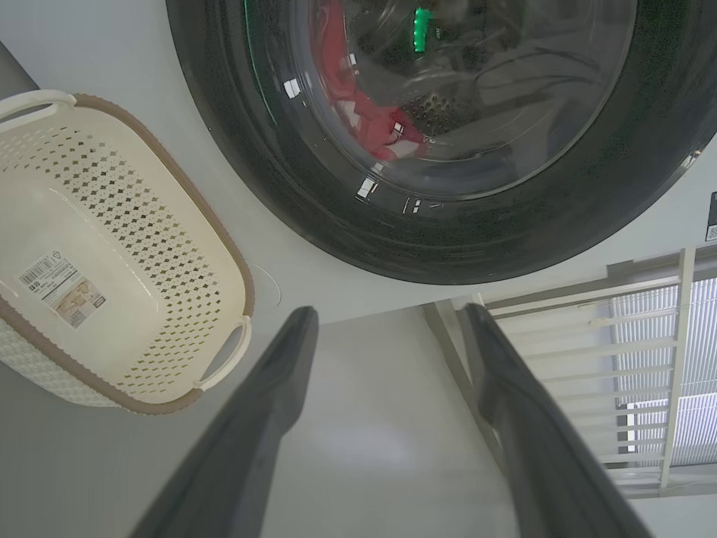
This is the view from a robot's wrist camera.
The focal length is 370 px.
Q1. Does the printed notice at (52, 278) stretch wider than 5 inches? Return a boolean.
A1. False

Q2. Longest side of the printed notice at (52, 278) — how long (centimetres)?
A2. Roughly 8 centimetres.

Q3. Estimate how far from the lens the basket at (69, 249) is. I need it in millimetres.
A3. Somewhere near 436 millimetres.

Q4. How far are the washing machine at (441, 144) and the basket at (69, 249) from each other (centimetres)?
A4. About 47 centimetres apart.

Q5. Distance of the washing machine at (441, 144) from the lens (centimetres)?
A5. 46 centimetres from the camera.

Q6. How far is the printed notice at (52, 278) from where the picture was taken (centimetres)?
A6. Close to 41 centimetres.

